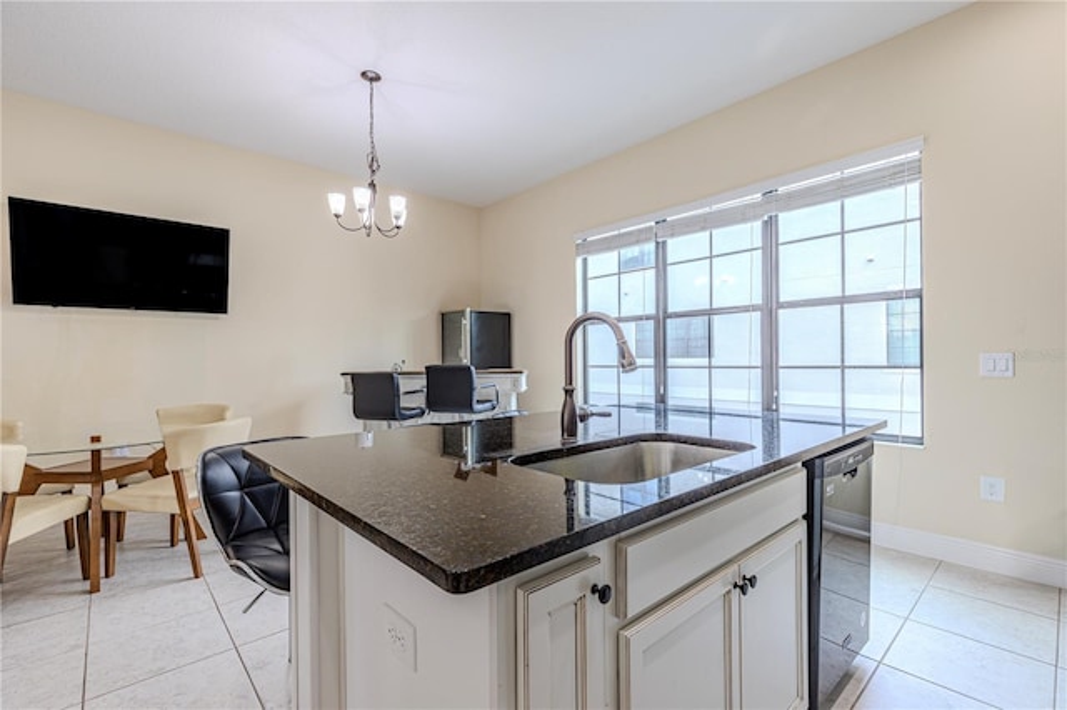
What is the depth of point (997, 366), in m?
2.396
